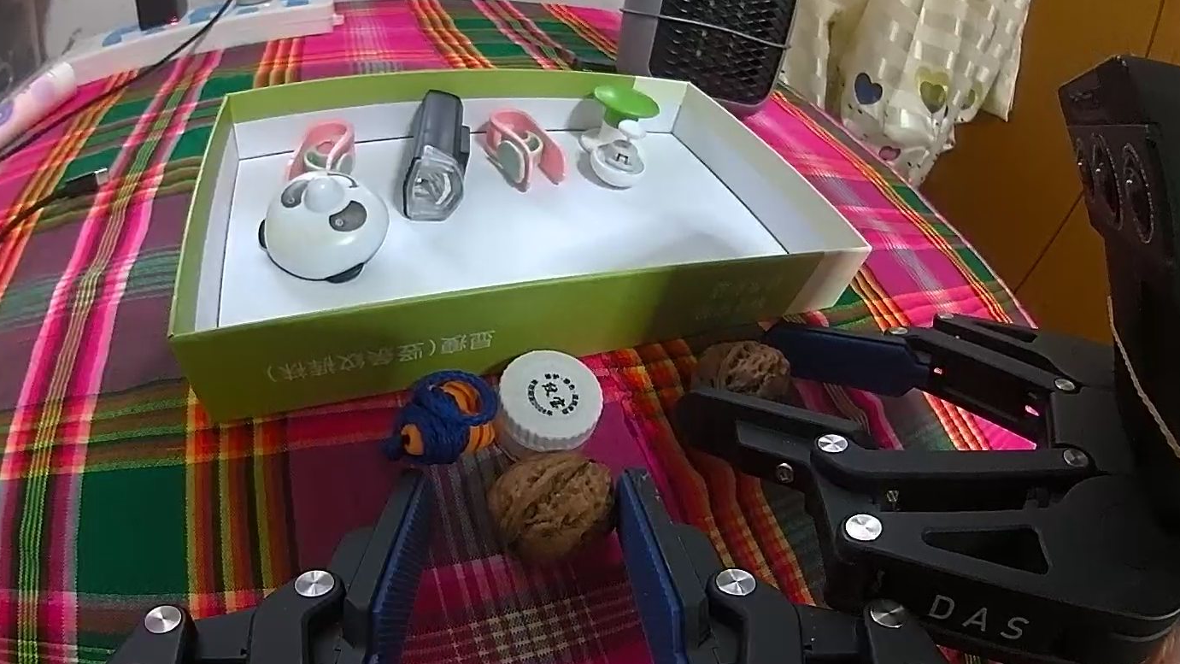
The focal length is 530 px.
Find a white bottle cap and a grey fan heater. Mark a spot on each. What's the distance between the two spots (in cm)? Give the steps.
White bottle cap: at (548, 393), depth ≈ 13.0 cm
Grey fan heater: at (710, 3), depth ≈ 25.6 cm
Difference in the image plane ≈ 24.5 cm
Depth difference = 25.6 − 13.0 = 12.6 cm
Distance = √(difference in the image plane² + depth difference²) = √(24.5² + 12.6²) = 27.6 cm
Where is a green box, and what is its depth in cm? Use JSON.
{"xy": [719, 238], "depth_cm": 21.8}
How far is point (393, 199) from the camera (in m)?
0.199
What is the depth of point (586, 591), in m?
0.116
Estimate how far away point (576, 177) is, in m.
0.230
